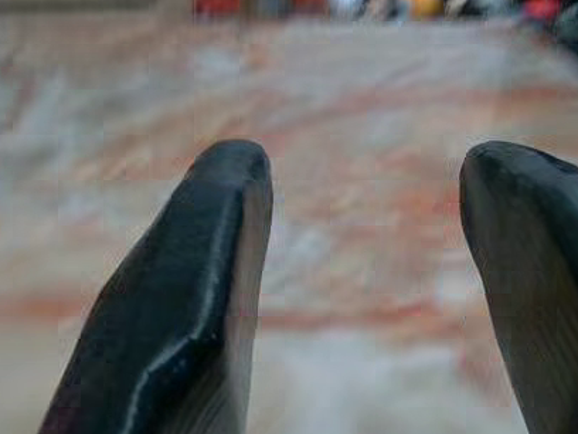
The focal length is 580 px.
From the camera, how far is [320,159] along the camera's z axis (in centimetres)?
41.7

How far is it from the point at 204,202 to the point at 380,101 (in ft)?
1.641

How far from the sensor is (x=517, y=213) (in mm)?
77

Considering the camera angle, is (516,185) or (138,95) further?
(138,95)

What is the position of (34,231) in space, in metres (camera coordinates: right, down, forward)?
(-0.148, 0.008, 0.324)

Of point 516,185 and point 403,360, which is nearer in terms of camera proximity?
point 516,185

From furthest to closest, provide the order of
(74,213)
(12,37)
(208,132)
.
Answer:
(12,37) → (208,132) → (74,213)

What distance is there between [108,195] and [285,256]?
0.141 m

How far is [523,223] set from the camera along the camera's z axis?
7.5cm

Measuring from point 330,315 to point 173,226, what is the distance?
192 mm

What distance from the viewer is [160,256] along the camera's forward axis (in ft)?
0.205

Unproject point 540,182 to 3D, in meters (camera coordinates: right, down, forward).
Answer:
(0.033, -0.005, 0.075)

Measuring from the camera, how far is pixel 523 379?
7.7cm

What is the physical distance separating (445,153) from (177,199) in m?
0.381

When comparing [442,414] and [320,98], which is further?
[320,98]

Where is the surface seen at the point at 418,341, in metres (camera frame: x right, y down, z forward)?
(0.053, 0.051, 0.235)

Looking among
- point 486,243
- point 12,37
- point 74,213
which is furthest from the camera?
point 12,37

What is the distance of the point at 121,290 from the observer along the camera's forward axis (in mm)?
61

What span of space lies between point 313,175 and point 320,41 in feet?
1.772

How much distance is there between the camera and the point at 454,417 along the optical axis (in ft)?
0.643

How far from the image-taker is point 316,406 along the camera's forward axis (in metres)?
0.201

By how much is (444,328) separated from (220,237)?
198mm

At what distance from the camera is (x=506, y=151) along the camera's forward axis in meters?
0.088
